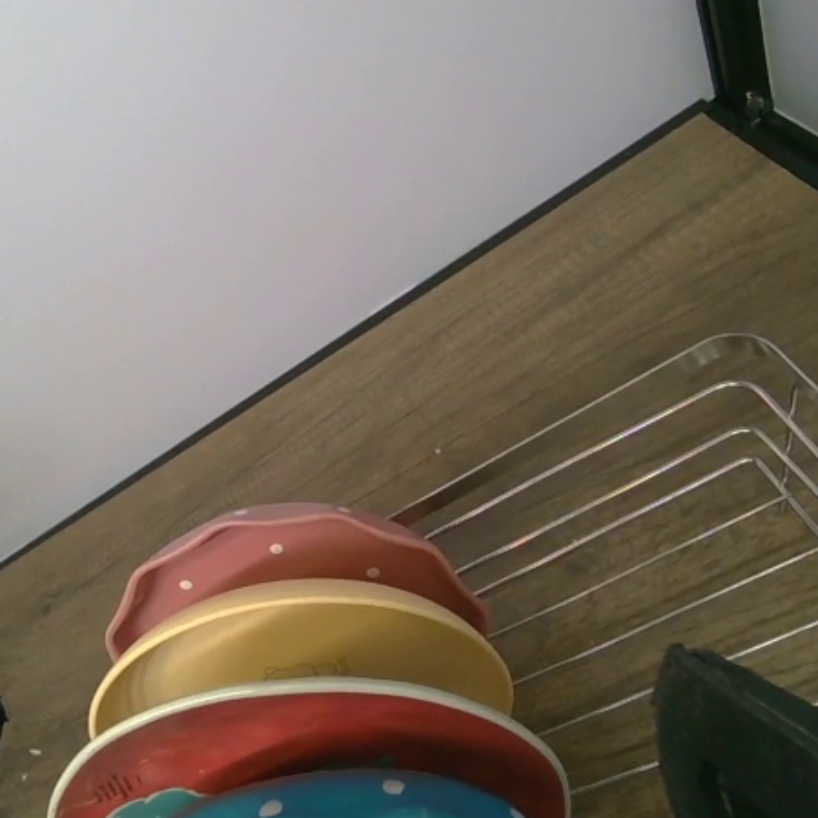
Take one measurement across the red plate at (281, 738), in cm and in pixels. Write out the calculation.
True span ≈ 18.4 cm
Edge pixels: (57, 786), (552, 753)
Apparent span = sqrt((552 - 57)^2 + (786 - 753)^2) = 496 px
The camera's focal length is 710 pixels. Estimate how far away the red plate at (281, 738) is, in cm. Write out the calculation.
Distance = focal length * true span / apparent span = 710 * 18.4 / 496 = 26.3 cm
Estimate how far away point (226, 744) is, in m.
0.28
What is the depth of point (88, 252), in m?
0.59
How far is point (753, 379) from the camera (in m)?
0.42
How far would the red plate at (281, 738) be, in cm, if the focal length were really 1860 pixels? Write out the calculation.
Distance = focal length * true span / apparent span = 1860 * 18.4 / 496 = 69.0 cm
